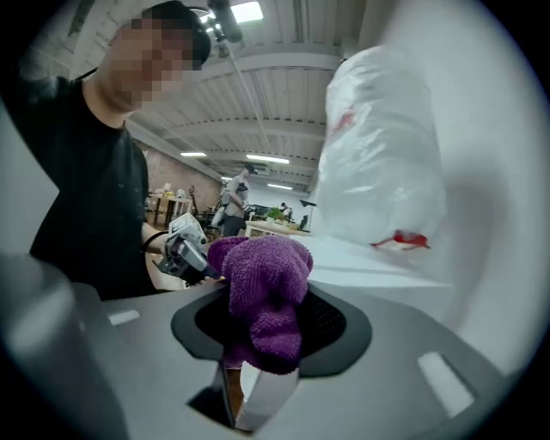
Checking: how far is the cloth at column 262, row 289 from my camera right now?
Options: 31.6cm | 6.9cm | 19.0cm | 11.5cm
6.9cm
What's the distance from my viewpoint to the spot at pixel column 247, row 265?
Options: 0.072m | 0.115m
0.072m
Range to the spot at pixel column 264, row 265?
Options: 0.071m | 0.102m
0.071m
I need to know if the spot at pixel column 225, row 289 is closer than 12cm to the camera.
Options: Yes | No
Yes
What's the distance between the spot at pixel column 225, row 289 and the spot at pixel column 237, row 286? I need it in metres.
0.014m
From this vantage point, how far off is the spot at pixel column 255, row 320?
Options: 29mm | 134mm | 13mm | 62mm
62mm
